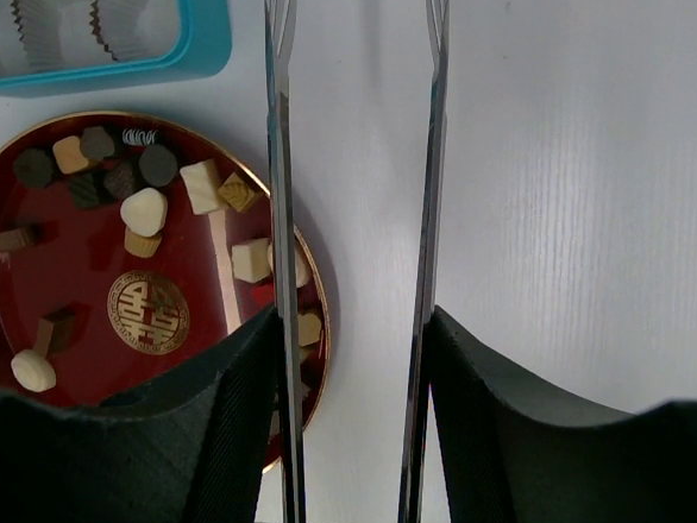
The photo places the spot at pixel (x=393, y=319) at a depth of 334 mm.
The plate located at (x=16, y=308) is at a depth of 387 mm.
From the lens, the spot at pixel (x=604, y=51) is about 266 mm away.
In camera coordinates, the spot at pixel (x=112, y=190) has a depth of 326 mm.
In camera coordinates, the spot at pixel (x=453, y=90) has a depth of 287 mm.
